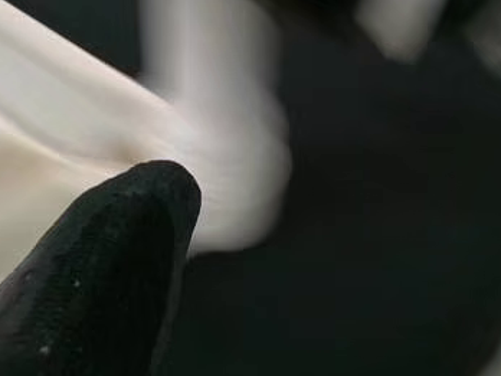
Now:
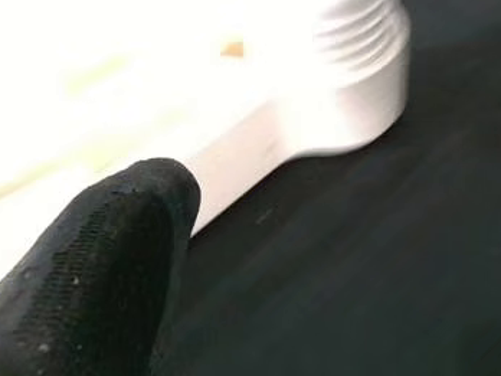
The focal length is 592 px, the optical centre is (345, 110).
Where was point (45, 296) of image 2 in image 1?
on the gripper
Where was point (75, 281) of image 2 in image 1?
on the gripper
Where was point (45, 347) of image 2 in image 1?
on the gripper
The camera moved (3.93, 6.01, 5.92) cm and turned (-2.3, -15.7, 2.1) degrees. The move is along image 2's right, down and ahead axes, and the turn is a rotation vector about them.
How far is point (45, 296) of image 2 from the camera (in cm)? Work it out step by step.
Match in image 1: it moves with the camera, so can't triangulate
Depth by eye ≈ 6.2 cm
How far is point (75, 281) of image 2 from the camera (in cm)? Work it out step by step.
Match in image 1: it moves with the camera, so can't triangulate
Depth by eye ≈ 6.4 cm
